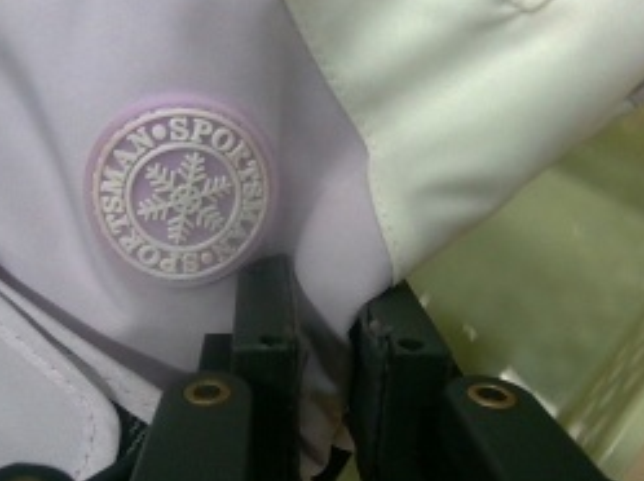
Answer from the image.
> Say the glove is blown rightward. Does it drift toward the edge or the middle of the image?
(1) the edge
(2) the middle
2
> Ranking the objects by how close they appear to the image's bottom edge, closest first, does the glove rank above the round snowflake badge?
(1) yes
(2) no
2
